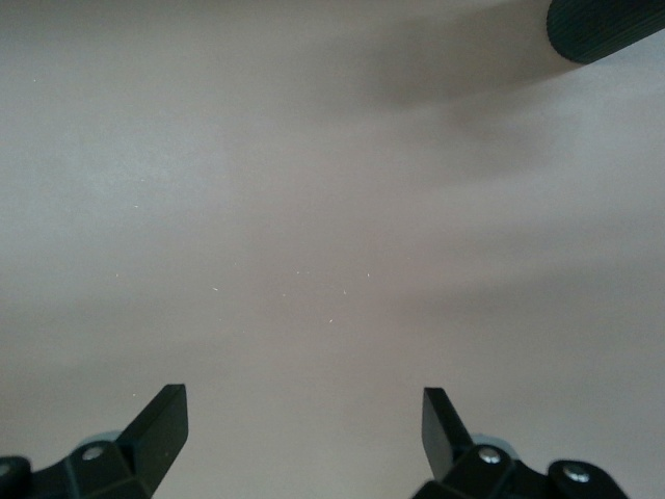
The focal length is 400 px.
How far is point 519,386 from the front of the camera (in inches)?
21.24

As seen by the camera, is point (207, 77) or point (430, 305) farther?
point (430, 305)

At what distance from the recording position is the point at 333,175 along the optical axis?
0.492 m

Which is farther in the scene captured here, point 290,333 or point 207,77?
point 290,333

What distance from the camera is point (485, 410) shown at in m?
0.547

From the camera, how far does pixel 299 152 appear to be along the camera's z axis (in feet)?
1.602

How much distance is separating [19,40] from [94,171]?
0.167m

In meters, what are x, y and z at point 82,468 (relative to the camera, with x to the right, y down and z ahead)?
(-0.063, 0.054, 0.100)

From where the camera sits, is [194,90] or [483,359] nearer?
[194,90]

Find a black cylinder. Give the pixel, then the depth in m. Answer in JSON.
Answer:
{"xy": [608, 26], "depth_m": 0.365}

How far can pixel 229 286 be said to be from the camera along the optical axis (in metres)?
0.521

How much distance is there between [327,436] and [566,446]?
33.4 centimetres

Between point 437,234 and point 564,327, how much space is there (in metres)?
0.212

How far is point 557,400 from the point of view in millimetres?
543

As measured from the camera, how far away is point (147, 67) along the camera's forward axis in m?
0.473

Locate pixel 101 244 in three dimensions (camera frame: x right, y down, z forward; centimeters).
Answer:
(-30.1, -0.8, 51.4)

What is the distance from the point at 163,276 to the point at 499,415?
0.489 meters

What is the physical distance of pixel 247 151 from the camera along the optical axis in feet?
1.605
